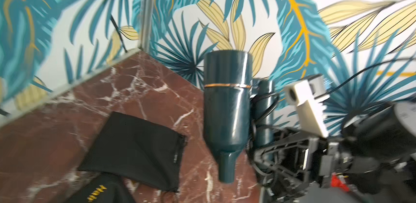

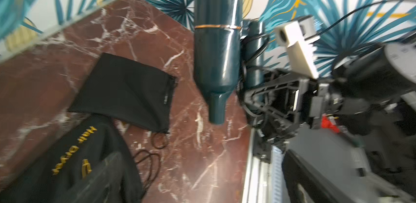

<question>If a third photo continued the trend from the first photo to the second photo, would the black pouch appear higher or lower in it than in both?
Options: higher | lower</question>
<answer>higher</answer>
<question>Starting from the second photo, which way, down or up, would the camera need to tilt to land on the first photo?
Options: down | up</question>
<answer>up</answer>
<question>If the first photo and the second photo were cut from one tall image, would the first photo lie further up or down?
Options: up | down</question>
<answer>up</answer>
